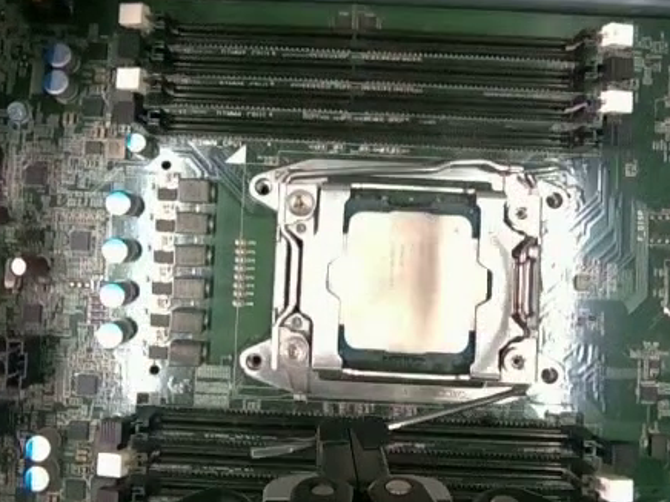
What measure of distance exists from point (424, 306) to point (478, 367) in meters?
0.03

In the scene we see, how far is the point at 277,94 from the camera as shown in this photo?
195 mm

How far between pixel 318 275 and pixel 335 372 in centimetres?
3.1

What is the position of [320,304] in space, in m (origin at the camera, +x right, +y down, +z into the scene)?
(-0.005, 0.016, 0.191)

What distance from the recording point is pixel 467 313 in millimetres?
192

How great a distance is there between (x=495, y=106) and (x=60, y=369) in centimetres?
16.4

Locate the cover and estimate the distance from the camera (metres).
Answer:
(523, 286), 0.193 metres

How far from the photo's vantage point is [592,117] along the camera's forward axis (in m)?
0.19

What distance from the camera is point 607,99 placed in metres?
0.18

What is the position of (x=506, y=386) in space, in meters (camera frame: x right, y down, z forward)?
(0.054, 0.042, 0.197)

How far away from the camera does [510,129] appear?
0.20 meters

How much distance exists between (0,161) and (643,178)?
8.28 inches

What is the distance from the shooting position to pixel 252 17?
0.642ft

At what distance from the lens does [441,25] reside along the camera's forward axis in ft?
0.65

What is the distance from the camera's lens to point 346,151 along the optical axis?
197 millimetres
